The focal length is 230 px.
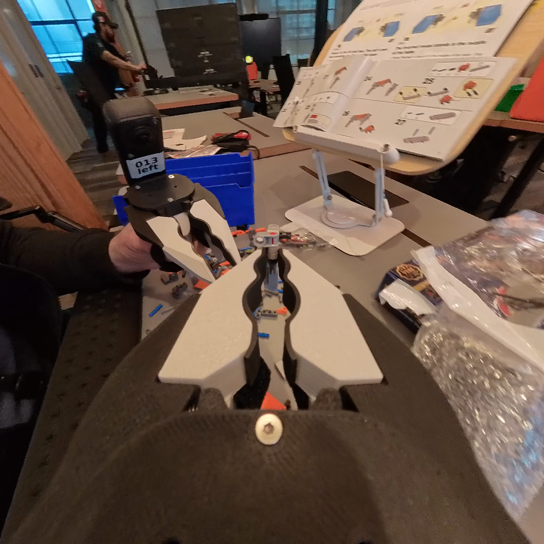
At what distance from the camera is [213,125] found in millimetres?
1255

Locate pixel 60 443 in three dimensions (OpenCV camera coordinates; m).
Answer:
(-0.205, 0.166, 0.221)

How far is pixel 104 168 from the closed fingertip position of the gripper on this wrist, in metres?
4.21

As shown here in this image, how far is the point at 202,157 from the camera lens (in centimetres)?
60.2

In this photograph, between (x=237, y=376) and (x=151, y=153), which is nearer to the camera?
(x=237, y=376)

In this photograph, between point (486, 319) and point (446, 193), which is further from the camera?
point (446, 193)

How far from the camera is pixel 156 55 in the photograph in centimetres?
451.6

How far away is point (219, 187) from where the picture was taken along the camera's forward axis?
45.4 centimetres

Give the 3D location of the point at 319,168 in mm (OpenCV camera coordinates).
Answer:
(102, -224, 492)

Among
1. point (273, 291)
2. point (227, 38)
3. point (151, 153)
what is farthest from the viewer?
point (227, 38)

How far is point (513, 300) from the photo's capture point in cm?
24.1

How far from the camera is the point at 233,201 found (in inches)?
18.88

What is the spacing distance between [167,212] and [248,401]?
0.23m

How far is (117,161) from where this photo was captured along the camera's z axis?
137.10 inches

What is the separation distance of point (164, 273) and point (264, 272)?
14.00 inches

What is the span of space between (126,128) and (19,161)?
2.063 feet

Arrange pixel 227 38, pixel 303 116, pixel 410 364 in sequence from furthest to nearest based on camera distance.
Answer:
1. pixel 227 38
2. pixel 303 116
3. pixel 410 364

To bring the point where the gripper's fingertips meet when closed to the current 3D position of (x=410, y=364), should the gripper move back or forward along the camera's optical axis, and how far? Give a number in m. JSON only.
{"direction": "back", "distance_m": 0.085}

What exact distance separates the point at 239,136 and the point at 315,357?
3.208ft

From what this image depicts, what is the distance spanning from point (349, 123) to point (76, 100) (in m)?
6.52

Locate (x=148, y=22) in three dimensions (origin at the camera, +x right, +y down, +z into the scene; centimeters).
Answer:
(-243.0, -492.9, 450.4)

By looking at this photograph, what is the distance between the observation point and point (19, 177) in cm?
58.1

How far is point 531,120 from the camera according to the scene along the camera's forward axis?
1130 mm

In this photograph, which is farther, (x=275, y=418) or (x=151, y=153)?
(x=151, y=153)

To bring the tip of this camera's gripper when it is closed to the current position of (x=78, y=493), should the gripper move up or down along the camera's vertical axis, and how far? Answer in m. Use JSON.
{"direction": "down", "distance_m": 0.054}

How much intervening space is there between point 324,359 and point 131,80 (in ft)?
12.89

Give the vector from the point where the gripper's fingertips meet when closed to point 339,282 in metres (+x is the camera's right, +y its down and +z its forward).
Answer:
(0.111, 0.033, 0.225)
